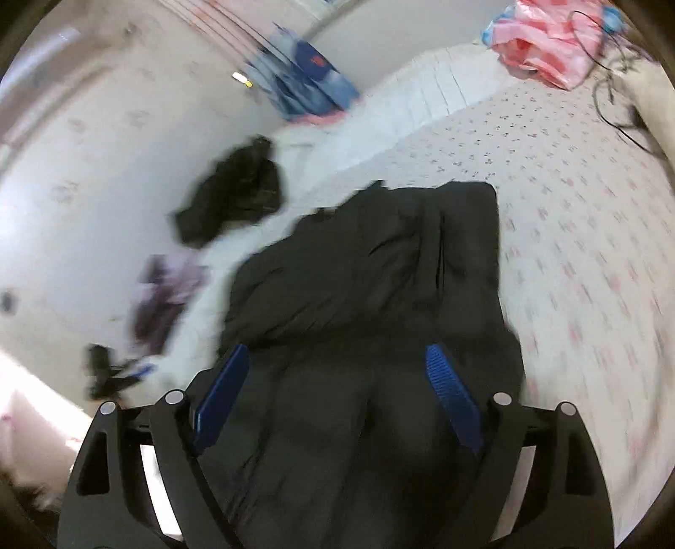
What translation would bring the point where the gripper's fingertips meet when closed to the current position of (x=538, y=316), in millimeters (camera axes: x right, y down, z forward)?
(221, 9, 84)

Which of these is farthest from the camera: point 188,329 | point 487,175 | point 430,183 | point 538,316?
point 188,329

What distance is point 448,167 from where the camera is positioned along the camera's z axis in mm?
441

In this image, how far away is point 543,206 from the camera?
0.26 metres

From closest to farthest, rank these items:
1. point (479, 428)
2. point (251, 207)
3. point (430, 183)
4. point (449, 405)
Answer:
point (479, 428) < point (449, 405) < point (430, 183) < point (251, 207)

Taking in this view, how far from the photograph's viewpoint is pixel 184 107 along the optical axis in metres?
1.01

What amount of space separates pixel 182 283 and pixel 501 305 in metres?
0.83

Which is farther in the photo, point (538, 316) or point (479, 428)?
point (538, 316)

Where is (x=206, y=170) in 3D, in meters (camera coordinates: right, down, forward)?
(-0.654, -0.531, 1.132)

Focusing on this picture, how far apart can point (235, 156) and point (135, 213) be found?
0.54m

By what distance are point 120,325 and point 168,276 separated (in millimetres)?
393

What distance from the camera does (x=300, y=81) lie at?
0.87m

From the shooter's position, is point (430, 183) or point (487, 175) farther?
point (430, 183)

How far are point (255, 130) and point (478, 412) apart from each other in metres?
1.52

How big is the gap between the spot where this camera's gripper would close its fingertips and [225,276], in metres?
0.72

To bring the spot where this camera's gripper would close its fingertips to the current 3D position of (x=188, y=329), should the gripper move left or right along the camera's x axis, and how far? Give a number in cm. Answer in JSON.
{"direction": "left", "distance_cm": 44.8}

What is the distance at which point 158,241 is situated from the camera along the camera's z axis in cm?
94.1

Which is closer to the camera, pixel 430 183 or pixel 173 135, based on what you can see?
pixel 430 183

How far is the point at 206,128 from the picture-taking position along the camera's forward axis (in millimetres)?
1114

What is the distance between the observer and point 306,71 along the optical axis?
2.612ft

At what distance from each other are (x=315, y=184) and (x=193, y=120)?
0.89 meters

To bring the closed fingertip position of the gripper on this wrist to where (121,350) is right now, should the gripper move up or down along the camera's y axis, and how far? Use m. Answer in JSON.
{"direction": "down", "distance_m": 0.271}

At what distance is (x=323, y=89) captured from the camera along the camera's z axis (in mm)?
861

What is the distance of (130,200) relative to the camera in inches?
33.05

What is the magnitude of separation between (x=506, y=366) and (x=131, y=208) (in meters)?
1.29

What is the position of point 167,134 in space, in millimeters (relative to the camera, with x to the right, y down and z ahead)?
(-845, -704, 959)

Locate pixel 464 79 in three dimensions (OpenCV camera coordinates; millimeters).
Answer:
(365, -548, 500)
